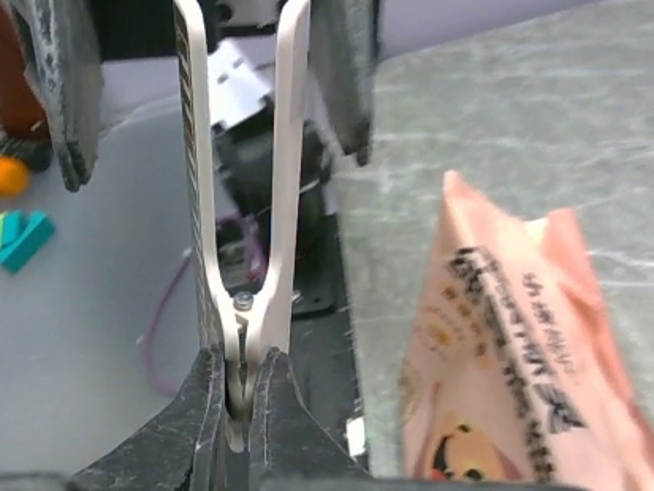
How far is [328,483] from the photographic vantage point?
0.03m

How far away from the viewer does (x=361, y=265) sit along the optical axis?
581 mm

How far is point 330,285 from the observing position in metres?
0.56

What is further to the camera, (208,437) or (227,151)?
(227,151)

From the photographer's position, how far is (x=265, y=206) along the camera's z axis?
0.51 metres

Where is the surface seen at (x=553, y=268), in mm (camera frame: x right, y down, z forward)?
(126, 13, 360)

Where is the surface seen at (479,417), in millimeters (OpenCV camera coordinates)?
(80, 91, 333)

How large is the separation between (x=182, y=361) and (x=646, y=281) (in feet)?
1.28

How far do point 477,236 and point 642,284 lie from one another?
24.6 cm

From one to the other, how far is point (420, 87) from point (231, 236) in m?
0.28

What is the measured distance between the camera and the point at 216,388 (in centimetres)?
11.2

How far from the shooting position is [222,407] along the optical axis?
0.10 m

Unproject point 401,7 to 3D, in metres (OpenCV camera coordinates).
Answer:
(0.086, -0.279, 0.762)

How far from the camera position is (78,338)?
0.60 metres

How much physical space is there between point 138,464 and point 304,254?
1.694ft

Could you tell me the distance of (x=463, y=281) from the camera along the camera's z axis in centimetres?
33.2

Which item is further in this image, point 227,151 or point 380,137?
point 380,137

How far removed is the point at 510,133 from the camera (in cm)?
64.3

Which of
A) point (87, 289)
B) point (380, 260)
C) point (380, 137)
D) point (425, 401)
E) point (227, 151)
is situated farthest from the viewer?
point (380, 137)

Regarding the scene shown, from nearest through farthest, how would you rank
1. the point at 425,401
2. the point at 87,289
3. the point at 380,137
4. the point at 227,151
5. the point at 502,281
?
the point at 502,281, the point at 425,401, the point at 227,151, the point at 87,289, the point at 380,137

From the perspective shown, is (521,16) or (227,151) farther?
(521,16)

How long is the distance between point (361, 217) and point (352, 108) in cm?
47.5

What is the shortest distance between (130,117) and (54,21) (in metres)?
0.73
